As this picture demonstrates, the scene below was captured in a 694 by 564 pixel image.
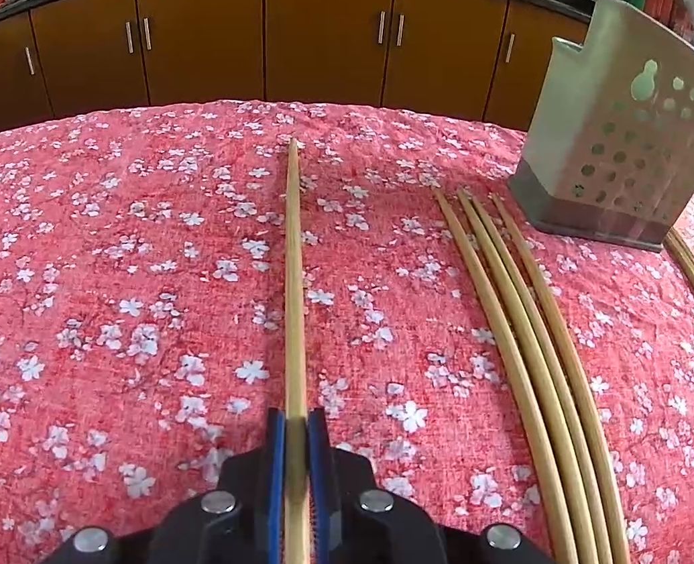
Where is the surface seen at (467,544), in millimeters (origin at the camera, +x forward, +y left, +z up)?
(68, -26, -51)

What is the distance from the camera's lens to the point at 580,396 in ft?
0.471

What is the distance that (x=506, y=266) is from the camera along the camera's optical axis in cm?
19.2

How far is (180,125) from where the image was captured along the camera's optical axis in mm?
265

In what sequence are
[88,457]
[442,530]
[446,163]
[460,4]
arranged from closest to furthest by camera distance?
1. [442,530]
2. [88,457]
3. [446,163]
4. [460,4]

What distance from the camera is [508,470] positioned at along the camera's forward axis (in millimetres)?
122

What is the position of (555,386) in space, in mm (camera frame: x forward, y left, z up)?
(147, -85, -39)

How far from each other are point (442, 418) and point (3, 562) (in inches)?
6.21

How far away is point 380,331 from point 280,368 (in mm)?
41

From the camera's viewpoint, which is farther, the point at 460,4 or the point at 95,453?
the point at 460,4

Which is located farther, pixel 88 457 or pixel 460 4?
pixel 460 4

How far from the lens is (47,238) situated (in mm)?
175

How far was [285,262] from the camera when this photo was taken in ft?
0.570

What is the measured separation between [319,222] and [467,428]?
0.386 feet

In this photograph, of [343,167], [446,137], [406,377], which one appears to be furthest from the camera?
[446,137]

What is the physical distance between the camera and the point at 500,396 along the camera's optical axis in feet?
0.470

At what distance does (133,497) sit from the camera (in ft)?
0.326

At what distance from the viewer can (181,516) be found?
0.210 feet

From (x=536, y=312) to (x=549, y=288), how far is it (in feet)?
0.068

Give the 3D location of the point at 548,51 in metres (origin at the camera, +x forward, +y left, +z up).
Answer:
(1.152, -0.723, 0.810)

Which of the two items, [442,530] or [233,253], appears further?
[233,253]

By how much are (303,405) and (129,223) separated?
134 millimetres
